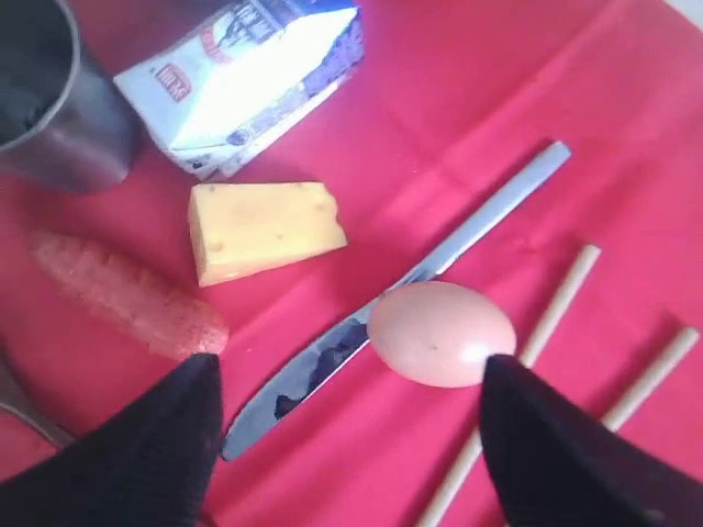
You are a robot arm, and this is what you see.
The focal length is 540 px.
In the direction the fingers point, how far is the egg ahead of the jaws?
Around 81 mm
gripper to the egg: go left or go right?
Right
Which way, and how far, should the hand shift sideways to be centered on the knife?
Right by 42 mm
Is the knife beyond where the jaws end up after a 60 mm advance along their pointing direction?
Yes
